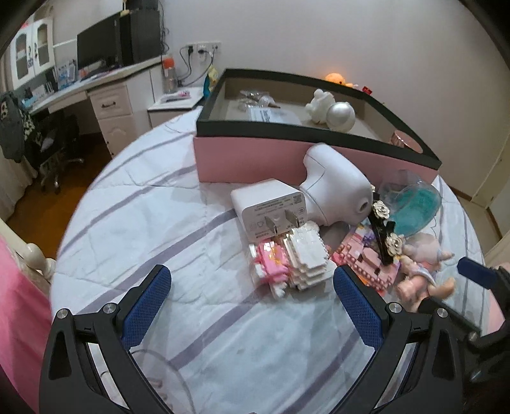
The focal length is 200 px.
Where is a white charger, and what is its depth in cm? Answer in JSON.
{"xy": [270, 207], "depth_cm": 11.0}
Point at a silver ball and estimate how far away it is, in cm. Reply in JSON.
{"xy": [340, 117], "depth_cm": 22.4}
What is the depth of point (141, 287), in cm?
8.1
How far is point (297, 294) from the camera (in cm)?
11.4
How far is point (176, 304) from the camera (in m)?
0.103
